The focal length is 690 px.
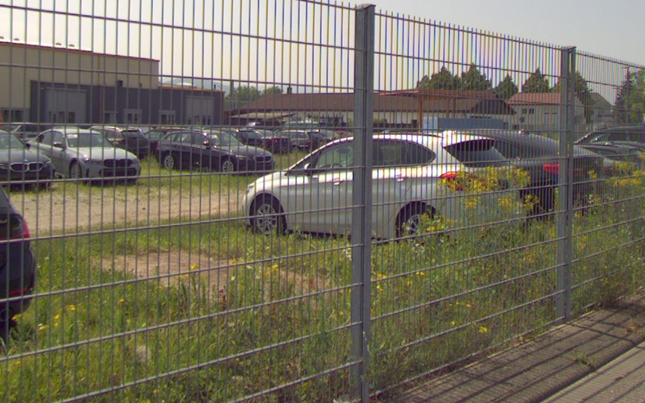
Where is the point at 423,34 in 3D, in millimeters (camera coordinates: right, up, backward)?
(588, 939, -4057)

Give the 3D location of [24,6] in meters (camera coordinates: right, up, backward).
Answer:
(-1.04, 0.65, -2.30)

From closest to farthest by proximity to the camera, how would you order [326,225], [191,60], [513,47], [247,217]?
[191,60], [513,47], [326,225], [247,217]

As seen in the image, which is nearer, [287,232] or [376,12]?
[376,12]

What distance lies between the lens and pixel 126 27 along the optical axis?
261 centimetres

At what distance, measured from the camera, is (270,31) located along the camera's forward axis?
3086 millimetres

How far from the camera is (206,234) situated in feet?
33.6

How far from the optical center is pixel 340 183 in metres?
9.76

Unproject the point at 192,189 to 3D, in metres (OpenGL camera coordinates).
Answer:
(-3.43, 0.30, -18.03)

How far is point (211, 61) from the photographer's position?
287 centimetres

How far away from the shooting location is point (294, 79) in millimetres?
3256

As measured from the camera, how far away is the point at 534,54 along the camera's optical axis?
501cm

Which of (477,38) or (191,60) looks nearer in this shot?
(191,60)

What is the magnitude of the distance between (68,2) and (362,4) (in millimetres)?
1702

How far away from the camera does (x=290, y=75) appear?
3184 millimetres

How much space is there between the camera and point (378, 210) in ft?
30.9

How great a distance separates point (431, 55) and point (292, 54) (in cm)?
120

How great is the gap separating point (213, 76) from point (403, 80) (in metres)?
1.39

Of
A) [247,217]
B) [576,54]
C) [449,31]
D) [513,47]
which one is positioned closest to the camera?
[449,31]

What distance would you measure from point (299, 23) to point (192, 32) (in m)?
0.61

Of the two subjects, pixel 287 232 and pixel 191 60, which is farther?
pixel 287 232

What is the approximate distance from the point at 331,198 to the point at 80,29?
297 inches

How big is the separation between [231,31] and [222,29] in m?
0.05
